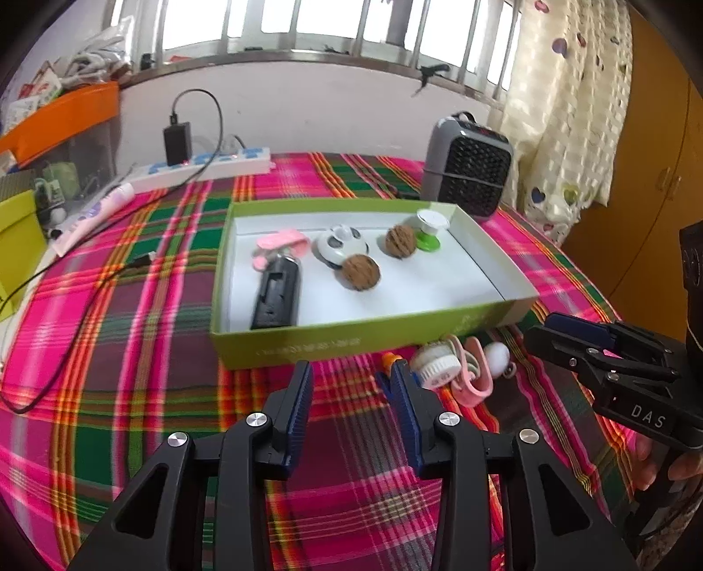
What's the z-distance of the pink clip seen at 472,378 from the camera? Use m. That's 0.147 meters.
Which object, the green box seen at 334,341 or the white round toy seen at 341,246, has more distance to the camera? The white round toy, it's more distant.
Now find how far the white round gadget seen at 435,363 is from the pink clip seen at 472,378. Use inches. 1.2 inches or so.
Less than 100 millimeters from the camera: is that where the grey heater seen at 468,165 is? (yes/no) no
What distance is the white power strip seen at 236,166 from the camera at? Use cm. Somewhere near 33.8 centimeters.
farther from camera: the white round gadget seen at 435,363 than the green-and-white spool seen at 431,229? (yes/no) no
